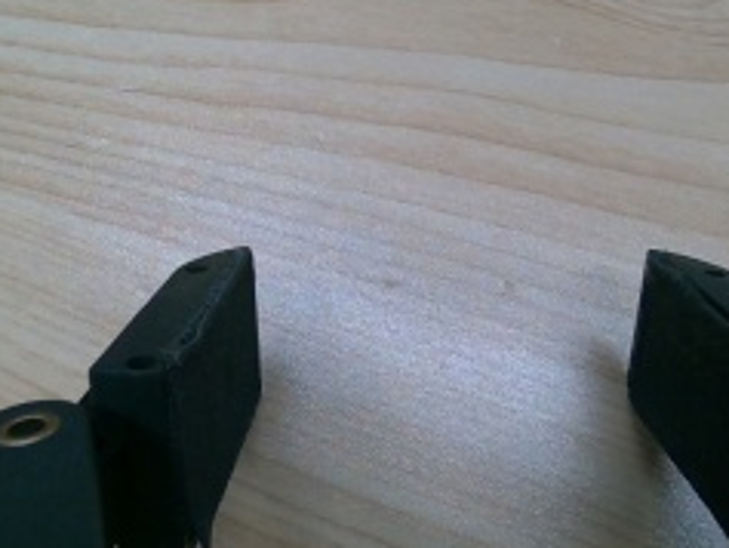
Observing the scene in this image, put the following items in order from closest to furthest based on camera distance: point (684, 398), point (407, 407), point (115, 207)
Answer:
point (684, 398) → point (407, 407) → point (115, 207)

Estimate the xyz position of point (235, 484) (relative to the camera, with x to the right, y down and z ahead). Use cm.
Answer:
(-1.9, 3.1, 9.9)

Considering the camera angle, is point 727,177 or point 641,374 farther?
point 727,177

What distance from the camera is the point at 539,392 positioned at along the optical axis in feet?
0.343

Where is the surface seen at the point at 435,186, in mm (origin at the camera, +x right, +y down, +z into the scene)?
(13, -16, 125)

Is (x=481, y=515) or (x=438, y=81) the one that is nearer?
(x=481, y=515)

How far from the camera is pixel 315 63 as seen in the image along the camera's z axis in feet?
0.464

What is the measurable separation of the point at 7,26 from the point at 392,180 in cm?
9.4

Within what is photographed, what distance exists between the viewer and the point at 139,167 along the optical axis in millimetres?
129

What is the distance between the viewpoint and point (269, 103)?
0.447 ft

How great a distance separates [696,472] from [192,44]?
12.5cm

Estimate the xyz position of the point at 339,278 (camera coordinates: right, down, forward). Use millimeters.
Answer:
(-4, 1, 116)

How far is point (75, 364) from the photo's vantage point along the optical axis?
11.0cm

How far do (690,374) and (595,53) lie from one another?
86 millimetres

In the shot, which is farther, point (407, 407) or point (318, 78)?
point (318, 78)

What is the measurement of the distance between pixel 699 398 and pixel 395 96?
0.085 meters

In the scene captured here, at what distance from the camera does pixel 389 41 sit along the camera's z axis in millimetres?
144

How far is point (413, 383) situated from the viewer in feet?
0.348

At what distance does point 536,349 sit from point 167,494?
0.212ft

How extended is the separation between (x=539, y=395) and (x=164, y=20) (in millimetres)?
113

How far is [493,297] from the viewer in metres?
0.113

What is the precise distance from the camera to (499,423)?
0.336 feet

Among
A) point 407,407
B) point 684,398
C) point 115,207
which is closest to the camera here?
point 684,398
